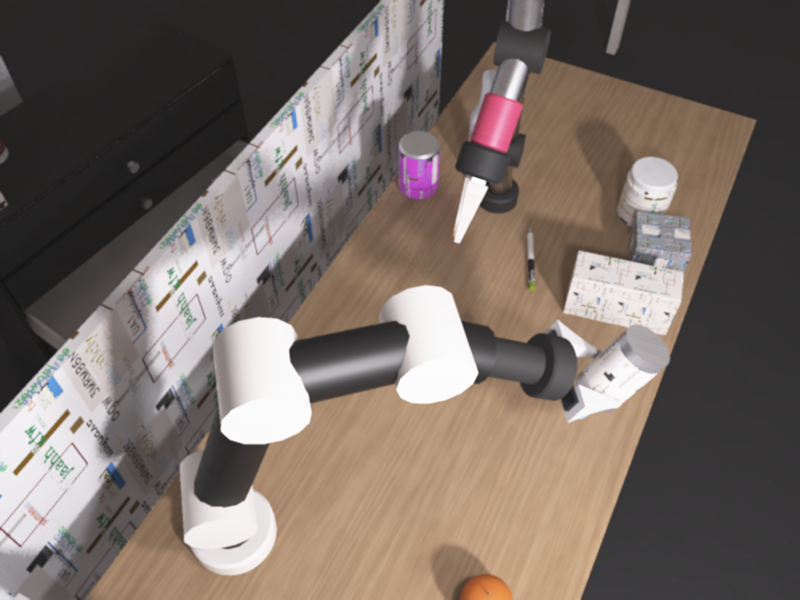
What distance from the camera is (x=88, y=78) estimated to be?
185.0 cm

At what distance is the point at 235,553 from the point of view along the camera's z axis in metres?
1.055

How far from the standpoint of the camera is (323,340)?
82.0cm

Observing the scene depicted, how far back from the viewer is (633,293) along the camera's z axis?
124.6 centimetres

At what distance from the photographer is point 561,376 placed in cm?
90.9

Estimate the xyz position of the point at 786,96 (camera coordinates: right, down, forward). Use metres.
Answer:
(1.331, -0.701, 2.717)

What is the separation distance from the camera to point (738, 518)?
1.817 metres

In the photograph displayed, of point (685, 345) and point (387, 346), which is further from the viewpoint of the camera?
point (685, 345)

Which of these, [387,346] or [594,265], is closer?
[387,346]

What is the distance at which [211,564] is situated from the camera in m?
1.048

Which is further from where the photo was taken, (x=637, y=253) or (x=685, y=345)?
(x=685, y=345)

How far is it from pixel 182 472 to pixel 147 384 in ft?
0.956

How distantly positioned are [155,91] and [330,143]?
0.550 m

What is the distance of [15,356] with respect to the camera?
82.26 inches

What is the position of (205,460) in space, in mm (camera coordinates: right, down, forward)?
(-223, 184, 906)

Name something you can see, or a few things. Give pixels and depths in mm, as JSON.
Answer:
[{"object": "pen", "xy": [531, 261], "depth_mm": 1388}, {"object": "can", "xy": [418, 164], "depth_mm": 1417}]

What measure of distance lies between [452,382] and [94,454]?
62.9cm

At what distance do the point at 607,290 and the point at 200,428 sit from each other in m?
0.780
